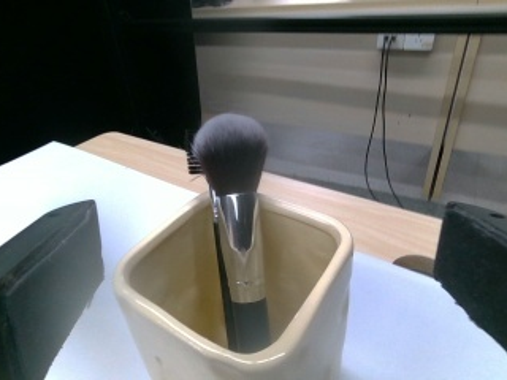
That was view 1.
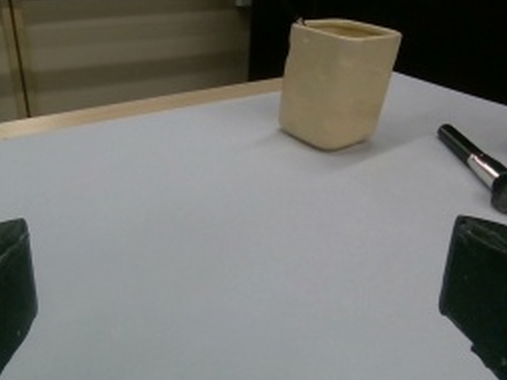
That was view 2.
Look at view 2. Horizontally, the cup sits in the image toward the right.
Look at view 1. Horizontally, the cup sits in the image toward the left.
